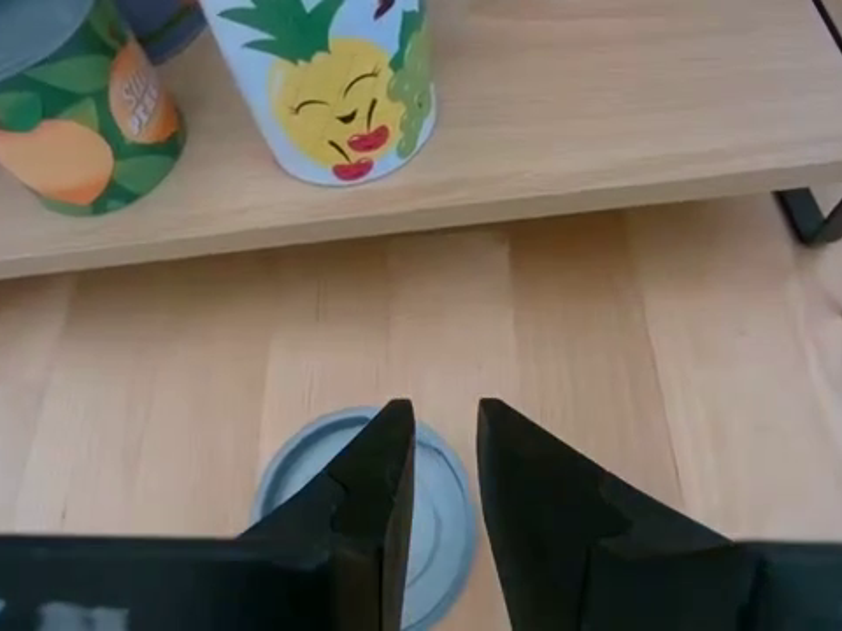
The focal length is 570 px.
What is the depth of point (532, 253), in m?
0.227
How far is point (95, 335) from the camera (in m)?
0.241
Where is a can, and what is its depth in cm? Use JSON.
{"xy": [327, 58], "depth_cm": 14.9}
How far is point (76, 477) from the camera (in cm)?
21.4
